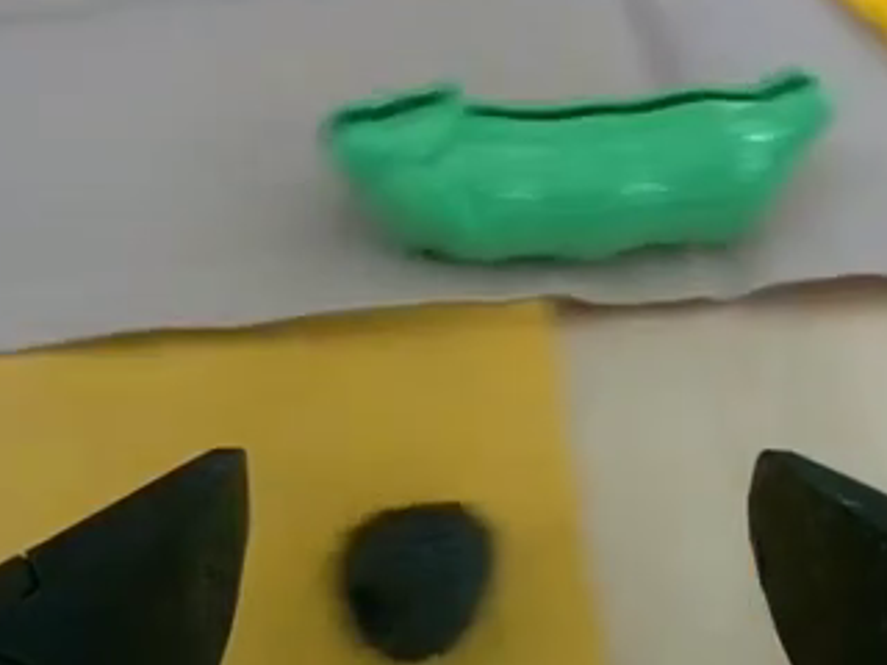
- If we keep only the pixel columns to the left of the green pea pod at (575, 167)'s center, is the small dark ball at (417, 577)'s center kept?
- yes
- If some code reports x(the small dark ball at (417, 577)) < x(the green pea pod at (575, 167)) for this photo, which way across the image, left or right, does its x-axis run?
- right
